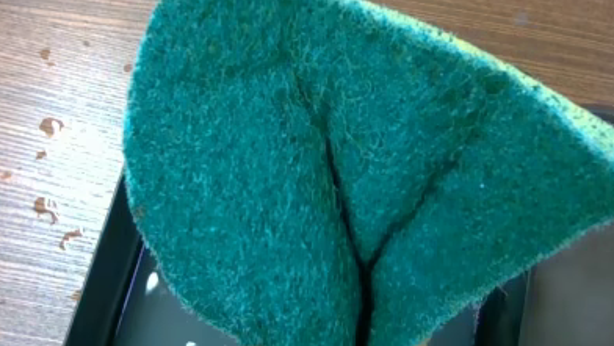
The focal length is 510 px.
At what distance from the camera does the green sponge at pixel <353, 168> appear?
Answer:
2.9 inches.
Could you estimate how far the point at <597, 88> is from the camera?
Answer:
11.0 inches.
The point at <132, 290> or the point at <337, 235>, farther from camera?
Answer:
The point at <132, 290>.
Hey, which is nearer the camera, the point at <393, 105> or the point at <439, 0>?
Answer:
The point at <393, 105>.
